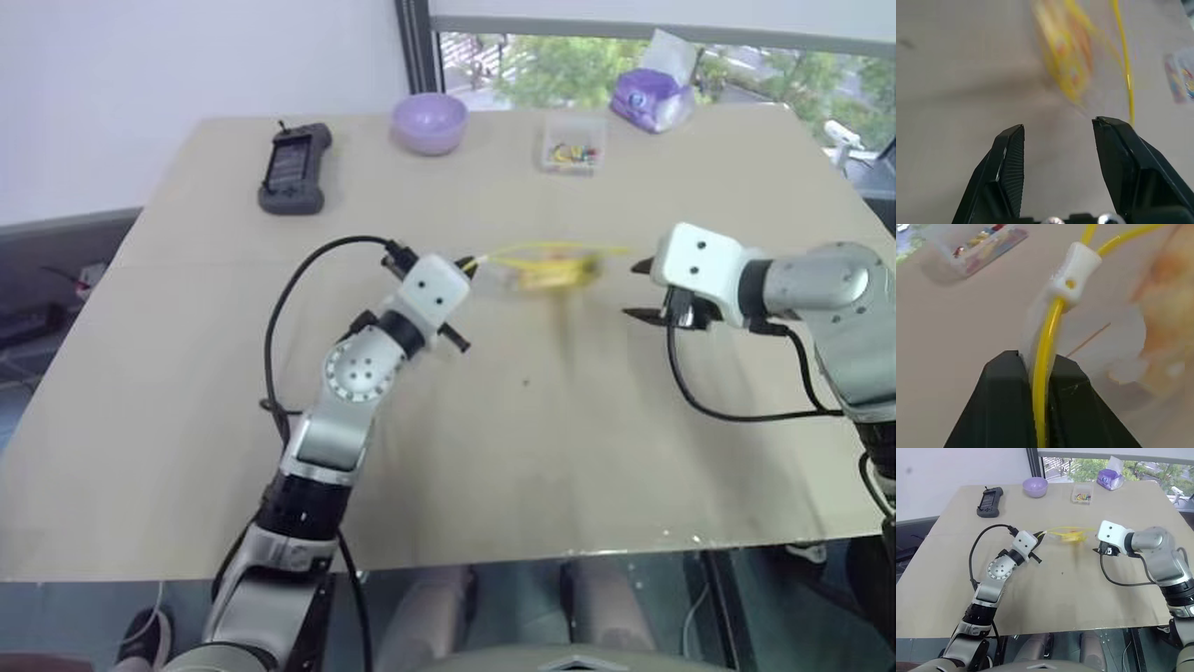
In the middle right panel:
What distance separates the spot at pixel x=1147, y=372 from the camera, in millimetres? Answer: Estimated at 170 mm.
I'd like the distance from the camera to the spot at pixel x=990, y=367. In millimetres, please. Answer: 79 mm, roughly.
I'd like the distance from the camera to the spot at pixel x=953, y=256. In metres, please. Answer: About 0.390 m.
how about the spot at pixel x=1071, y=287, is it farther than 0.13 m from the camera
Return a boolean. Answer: false
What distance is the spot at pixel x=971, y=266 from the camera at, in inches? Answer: About 15.1 in.
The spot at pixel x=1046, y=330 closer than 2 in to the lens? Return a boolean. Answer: false
